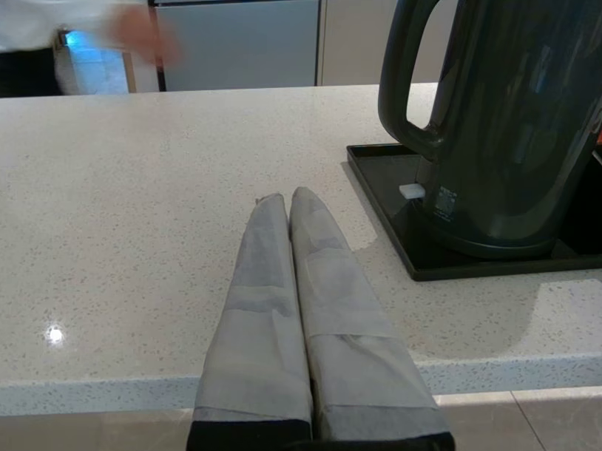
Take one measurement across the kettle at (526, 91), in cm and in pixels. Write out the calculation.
True size ≈ 18.2 cm
Endpoints: (390, 33), (600, 123)
Apparent size = sqrt((600 - 390)^2 + (123 - 33)^2) = 228 px
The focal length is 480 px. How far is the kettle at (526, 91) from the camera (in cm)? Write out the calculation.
Distance = focal length * true size / apparent size = 480 * 18.2 / 228 = 38.3 cm
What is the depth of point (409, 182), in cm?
56.8
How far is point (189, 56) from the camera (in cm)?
203.3
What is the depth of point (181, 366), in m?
0.364
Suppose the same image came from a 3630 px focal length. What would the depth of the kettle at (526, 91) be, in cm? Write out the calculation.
Distance = focal length * true size / apparent size = 3630 * 18.2 / 228 = 289.8 cm
